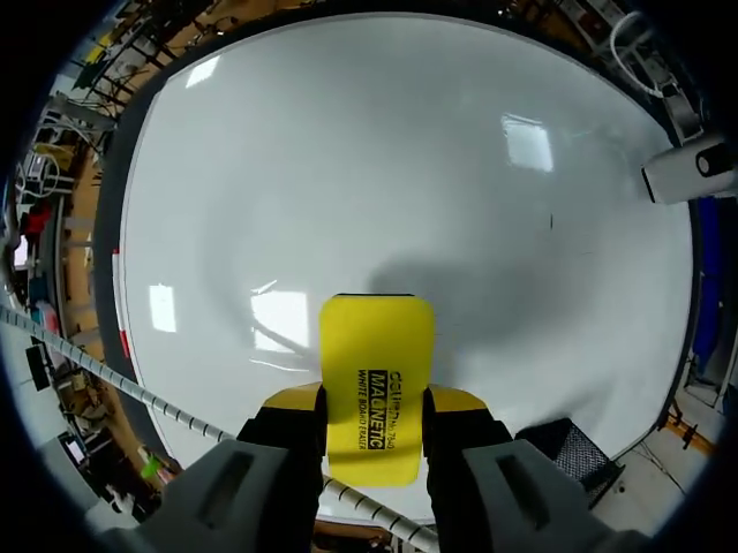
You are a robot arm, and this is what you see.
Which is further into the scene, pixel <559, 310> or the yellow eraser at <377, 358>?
It would be pixel <559, 310>.
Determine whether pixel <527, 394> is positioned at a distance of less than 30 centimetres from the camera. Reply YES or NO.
YES
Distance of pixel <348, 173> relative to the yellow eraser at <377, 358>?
Straight line: 12.2 centimetres.
